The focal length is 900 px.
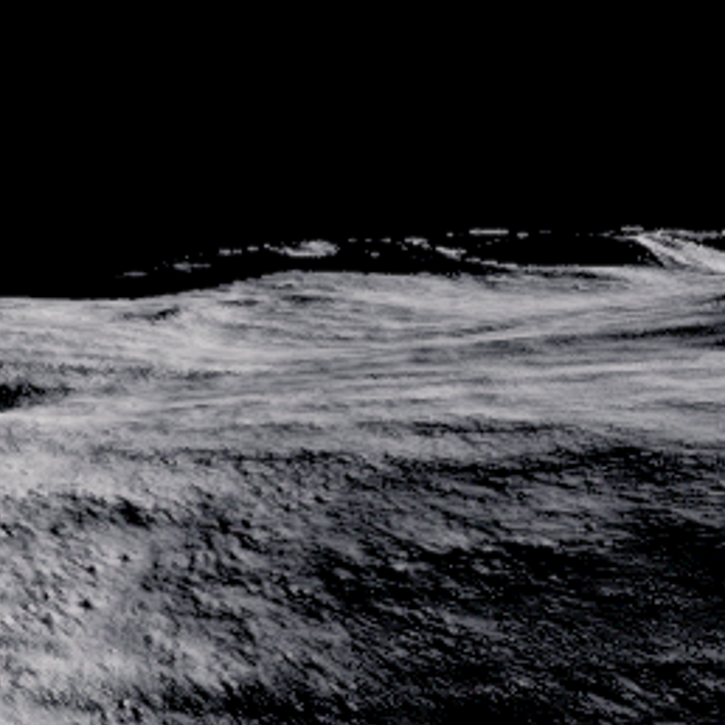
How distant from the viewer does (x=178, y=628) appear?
52070 mm

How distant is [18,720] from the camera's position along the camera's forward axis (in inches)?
1620

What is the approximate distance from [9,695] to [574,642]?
30246 mm

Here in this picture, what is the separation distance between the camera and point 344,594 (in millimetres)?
56298

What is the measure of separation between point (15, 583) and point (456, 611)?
2896 centimetres

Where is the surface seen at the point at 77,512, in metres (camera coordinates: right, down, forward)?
(-23.57, 12.75, 71.41)

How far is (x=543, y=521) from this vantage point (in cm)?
6573

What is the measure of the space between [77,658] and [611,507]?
3956cm

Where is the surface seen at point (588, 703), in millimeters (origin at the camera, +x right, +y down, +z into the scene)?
(10902, 16769, 42359)

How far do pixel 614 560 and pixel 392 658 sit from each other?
1734cm

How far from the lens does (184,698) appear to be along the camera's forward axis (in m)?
44.8

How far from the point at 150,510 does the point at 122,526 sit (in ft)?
14.4

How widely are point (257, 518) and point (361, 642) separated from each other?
2190cm

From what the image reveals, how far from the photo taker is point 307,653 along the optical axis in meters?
49.3

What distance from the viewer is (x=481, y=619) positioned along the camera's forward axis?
51.8 metres

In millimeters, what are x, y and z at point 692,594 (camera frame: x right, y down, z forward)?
(18784, 13671, 51539)

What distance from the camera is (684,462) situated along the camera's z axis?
74.8 metres

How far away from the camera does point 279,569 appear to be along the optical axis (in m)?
60.3
